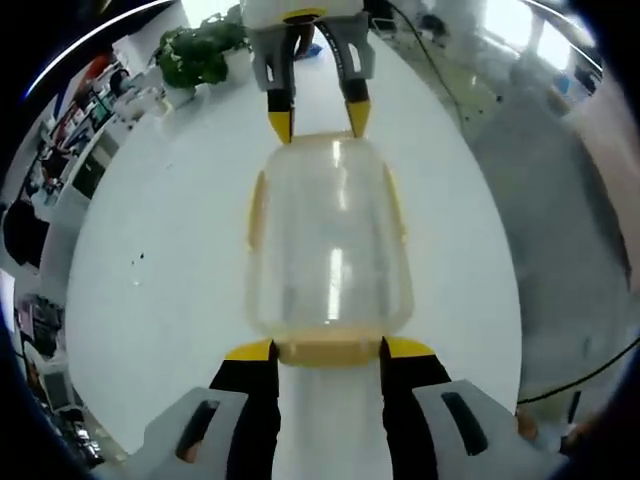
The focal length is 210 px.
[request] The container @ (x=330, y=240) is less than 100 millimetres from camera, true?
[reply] No.
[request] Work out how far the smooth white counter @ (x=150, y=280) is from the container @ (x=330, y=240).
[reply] 299 millimetres.
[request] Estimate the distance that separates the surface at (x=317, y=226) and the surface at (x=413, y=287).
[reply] 124 millimetres.
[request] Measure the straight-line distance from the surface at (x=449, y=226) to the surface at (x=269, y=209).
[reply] 222 millimetres.
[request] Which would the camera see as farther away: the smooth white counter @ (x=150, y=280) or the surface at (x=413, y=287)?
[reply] The smooth white counter @ (x=150, y=280).
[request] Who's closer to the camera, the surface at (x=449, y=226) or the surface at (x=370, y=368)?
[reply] The surface at (x=370, y=368).
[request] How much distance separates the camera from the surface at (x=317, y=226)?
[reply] 217 millimetres.
